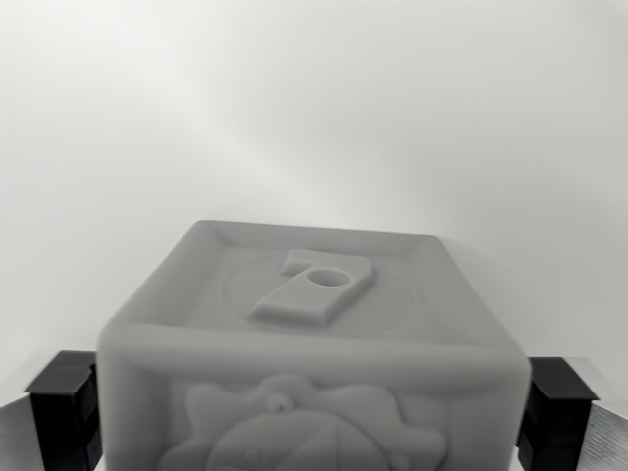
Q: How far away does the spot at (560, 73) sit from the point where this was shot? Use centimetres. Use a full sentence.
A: From where the picture was taken, the spot at (560, 73) is about 10.1 centimetres away.
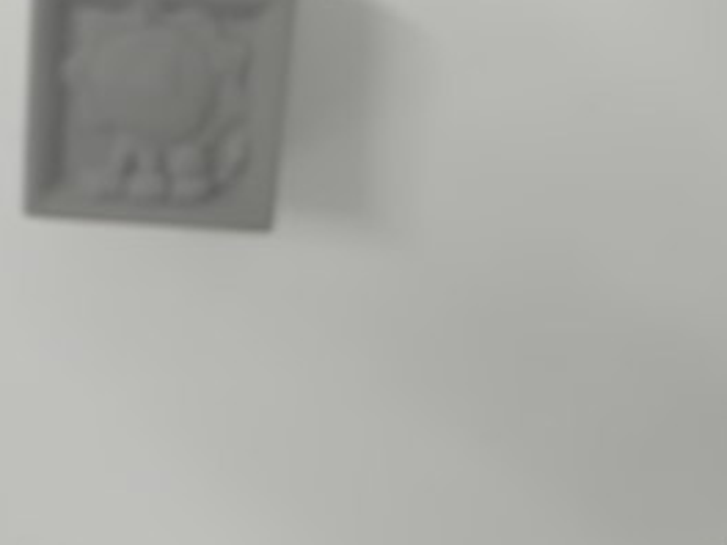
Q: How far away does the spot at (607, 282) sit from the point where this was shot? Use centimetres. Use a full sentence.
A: From where the picture was taken, the spot at (607, 282) is about 36.6 centimetres away.
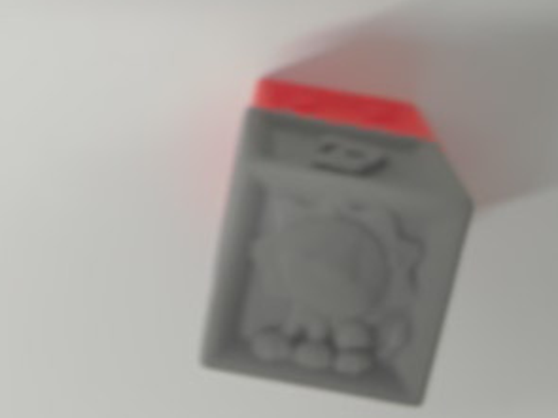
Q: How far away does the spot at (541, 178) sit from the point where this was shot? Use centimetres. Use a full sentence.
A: From where the picture was taken, the spot at (541, 178) is about 32.8 centimetres away.
